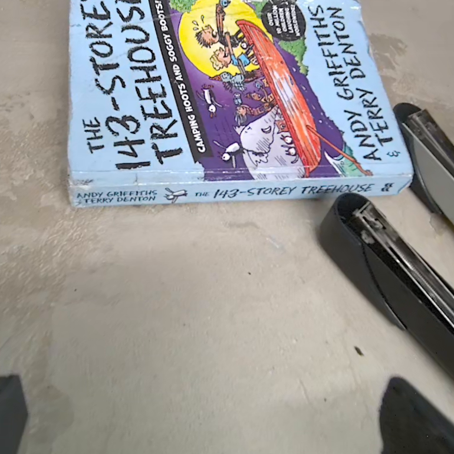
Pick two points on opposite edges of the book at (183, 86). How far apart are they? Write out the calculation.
Real size ≈ 19.3 cm
Opposite edges: (69, 89), (381, 82)
Size in pixels = √((381 - 69)² + (89 - 82)²) = 312 px
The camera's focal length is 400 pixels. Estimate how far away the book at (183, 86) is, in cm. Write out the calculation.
Distance from the camera = focal length × real size / size in pixels = 400 × 19.3 / 312 = 24.7 cm
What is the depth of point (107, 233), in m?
0.201
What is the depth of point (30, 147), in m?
0.218
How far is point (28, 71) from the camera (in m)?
0.245
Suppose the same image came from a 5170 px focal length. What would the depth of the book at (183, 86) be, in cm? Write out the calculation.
Distance from the camera = focal length × real size / size in pixels = 5170 × 19.3 / 312 = 319.8 cm
